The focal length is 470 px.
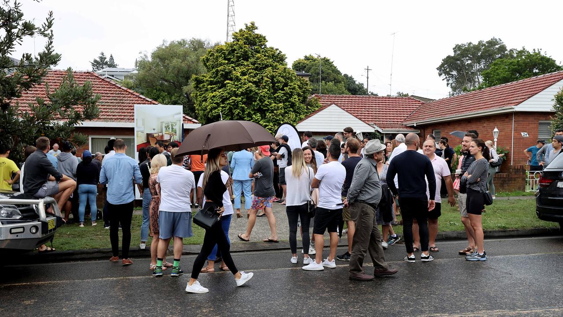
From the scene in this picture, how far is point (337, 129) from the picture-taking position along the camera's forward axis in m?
25.4

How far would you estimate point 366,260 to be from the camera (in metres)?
7.74

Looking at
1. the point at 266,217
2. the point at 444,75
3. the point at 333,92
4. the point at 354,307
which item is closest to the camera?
the point at 354,307

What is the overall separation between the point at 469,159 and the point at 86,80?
290 inches

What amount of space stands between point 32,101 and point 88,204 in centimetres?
890

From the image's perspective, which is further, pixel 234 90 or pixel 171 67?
pixel 171 67

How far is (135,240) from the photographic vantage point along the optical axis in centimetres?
901

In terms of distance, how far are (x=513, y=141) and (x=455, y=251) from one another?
43.6 feet

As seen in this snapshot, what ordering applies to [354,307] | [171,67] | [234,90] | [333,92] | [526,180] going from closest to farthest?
[354,307]
[526,180]
[234,90]
[171,67]
[333,92]

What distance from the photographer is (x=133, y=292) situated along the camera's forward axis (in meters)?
5.98

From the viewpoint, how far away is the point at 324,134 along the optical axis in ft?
85.0

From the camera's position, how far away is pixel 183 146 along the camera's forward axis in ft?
20.7

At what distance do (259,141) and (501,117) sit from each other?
57.1 feet

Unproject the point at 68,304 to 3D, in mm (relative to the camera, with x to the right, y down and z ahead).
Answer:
(-2466, 1696, 5457)

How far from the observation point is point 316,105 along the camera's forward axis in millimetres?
28984

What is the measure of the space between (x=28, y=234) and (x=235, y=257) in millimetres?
3239

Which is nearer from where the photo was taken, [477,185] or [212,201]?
[212,201]

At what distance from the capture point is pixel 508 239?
9.57m

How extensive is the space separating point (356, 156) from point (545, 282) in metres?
3.11

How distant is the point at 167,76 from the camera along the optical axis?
1791 inches

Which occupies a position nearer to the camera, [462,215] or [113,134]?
[462,215]

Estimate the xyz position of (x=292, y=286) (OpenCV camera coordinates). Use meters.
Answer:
(0.15, 1.68, 6.15)

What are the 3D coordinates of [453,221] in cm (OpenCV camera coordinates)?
(386, 141, 1059)
